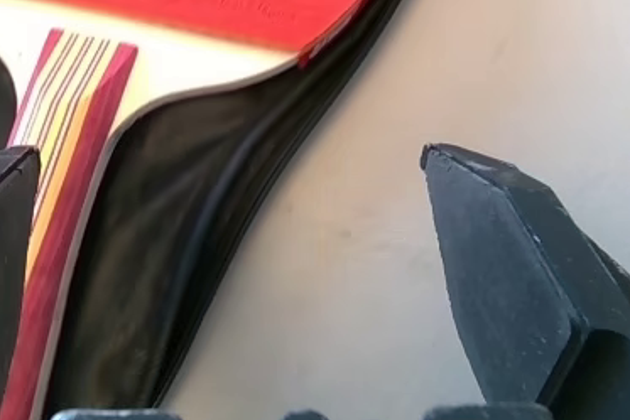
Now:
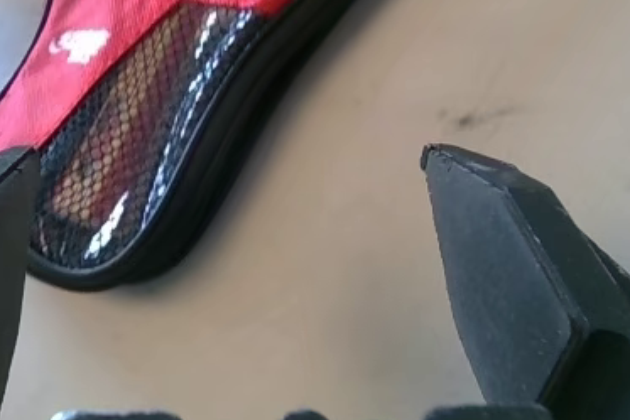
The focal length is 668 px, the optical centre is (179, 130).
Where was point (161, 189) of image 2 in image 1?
hidden
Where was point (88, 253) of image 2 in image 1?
out of view
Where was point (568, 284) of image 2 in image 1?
on the gripper
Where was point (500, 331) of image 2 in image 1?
on the gripper
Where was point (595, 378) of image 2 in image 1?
on the gripper
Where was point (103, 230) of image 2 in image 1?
out of view
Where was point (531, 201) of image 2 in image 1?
on the gripper
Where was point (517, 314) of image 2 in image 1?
on the gripper
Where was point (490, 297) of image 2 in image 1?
on the gripper
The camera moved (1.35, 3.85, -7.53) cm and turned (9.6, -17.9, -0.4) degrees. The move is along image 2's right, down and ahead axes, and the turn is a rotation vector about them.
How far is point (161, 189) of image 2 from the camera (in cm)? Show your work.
Match in image 1: hidden, so can't triangulate
Depth by eye ≈ 21.3 cm
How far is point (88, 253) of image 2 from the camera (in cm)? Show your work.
Match in image 1: out of view, so can't triangulate
Depth by eye ≈ 21.9 cm
